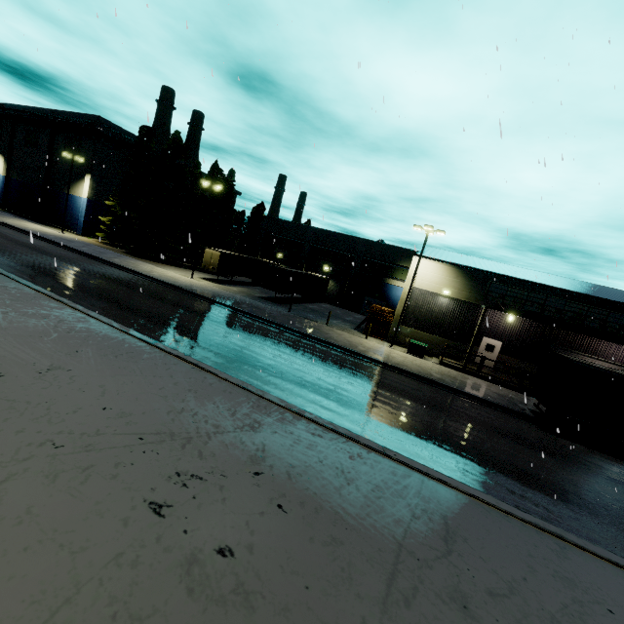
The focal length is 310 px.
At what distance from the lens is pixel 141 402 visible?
1.18 m

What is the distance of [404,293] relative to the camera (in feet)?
88.9

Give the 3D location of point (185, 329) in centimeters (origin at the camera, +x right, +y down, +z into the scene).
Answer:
(-660, 89, 1630)

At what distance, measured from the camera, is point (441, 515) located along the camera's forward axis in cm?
102

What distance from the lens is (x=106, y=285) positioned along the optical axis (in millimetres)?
20844

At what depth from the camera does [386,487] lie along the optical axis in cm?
108

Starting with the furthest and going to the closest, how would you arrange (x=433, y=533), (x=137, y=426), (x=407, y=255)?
(x=407, y=255)
(x=137, y=426)
(x=433, y=533)

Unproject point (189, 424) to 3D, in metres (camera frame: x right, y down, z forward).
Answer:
(-0.44, 0.40, 1.12)

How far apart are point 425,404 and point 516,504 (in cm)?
625

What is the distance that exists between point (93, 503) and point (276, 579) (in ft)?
1.50

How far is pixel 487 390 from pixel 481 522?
22014 mm

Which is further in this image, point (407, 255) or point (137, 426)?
point (407, 255)

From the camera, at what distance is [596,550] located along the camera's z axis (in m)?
1.04

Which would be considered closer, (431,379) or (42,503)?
(42,503)

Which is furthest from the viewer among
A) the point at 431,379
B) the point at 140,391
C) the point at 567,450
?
the point at 431,379

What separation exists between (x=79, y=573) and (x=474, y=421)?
54.8 ft

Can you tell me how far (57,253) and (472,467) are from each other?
3388 cm

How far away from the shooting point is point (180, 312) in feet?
63.0

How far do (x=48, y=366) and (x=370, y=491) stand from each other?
1316mm

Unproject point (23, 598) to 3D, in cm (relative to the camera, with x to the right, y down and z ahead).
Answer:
(-49, 48, 53)

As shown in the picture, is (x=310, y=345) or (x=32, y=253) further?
(x=32, y=253)

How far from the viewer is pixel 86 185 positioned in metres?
42.7

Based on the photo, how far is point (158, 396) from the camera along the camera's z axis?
4.09 ft
